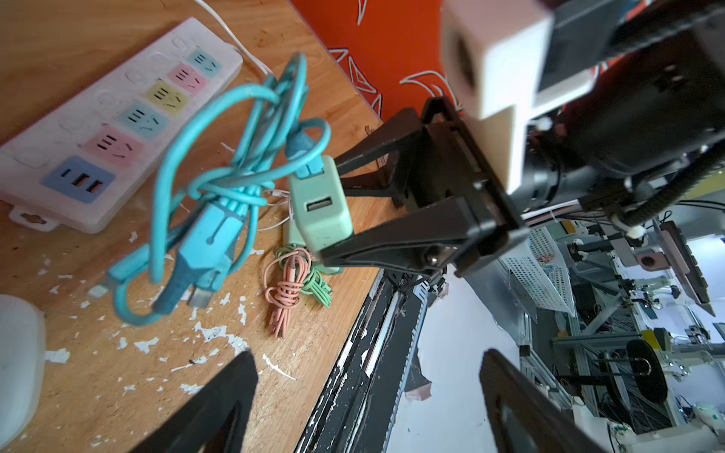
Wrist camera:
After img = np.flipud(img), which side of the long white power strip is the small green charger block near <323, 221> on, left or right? right
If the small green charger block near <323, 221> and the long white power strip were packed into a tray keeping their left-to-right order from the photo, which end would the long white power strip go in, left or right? left
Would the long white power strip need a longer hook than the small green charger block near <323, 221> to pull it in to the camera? yes
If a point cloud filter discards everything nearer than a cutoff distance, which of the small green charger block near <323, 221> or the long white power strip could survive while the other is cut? the long white power strip
